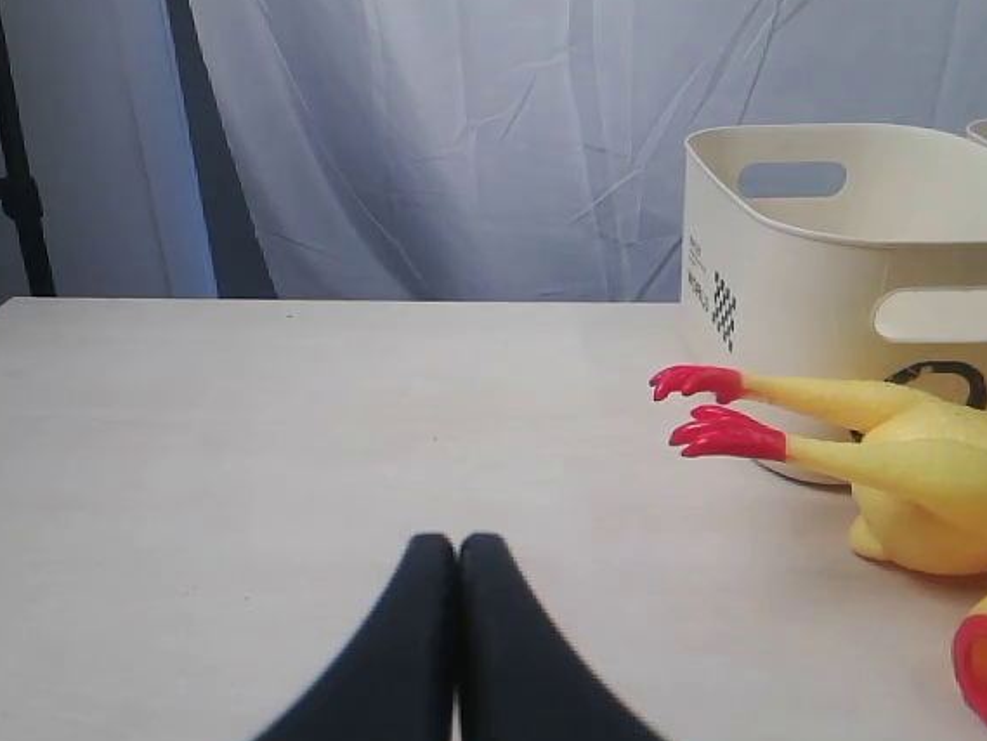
Q: left/right distance from the fingertips to the small rubber chicken seen at (925,469)
I need it in cm. Roughly is fine.
A: 19 to the right
Q: left/right distance from the fingertips to the red feet seen at (686,379)
I need it in cm. Roughly is fine.
A: 11 to the right
Q: If we only count the gripper's forward direction, how far is the small rubber chicken seen at (925,469) from the fingertips? I need it in cm. Roughly is fine.
A: 22
Q: Would moving the gripper 10 cm in its pointing direction leave it still before the red feet seen at (686,379)? Answer yes or no.
A: Yes.
